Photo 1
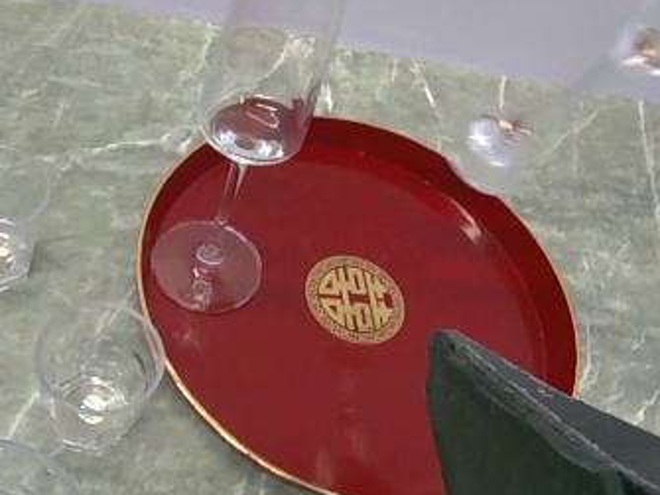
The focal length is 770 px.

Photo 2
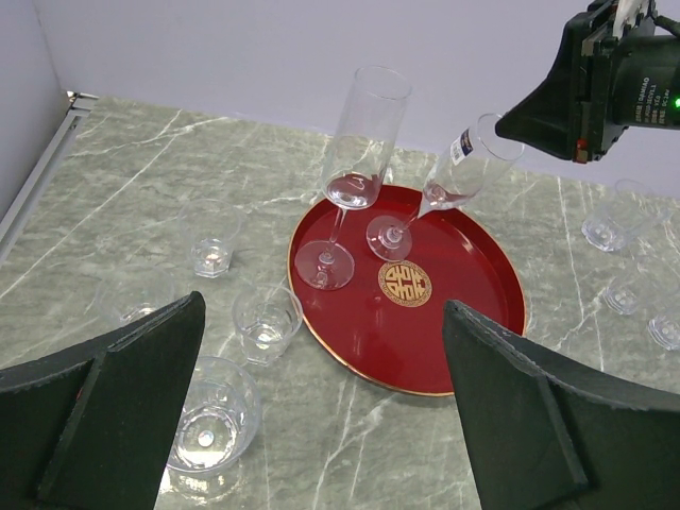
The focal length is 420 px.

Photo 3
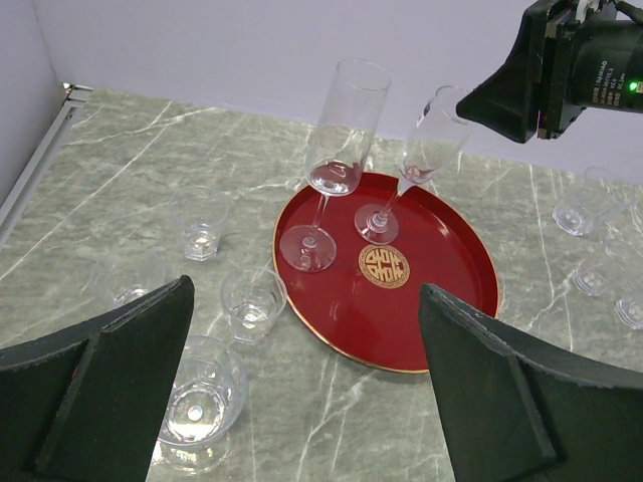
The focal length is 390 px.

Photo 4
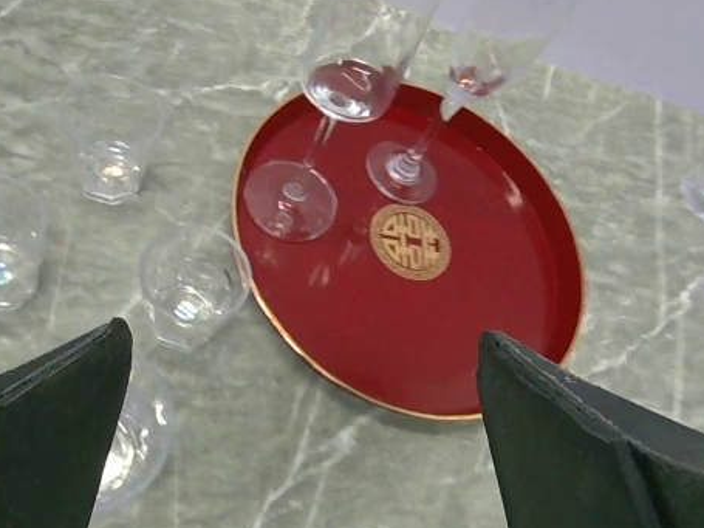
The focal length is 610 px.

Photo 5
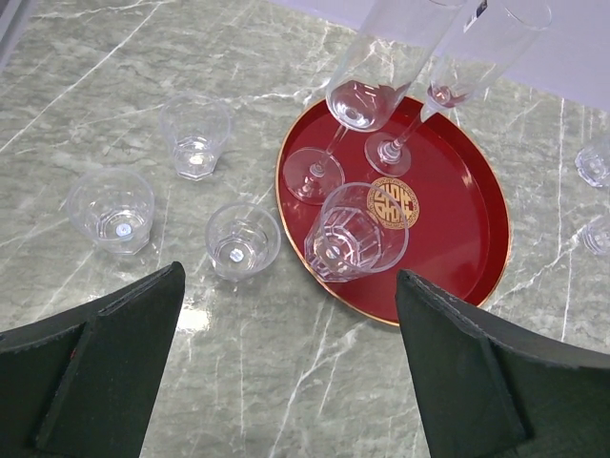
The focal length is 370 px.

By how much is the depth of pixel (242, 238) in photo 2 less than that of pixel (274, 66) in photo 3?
0.086 metres.
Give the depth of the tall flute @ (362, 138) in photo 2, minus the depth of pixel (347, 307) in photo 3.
-0.121 metres.
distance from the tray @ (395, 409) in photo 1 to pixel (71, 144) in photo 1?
0.288 metres.
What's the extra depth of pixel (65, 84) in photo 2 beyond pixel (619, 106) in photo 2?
0.327 metres.
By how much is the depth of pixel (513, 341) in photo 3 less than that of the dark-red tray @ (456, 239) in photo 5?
0.375 metres.
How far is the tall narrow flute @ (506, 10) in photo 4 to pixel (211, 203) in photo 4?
0.241 metres.
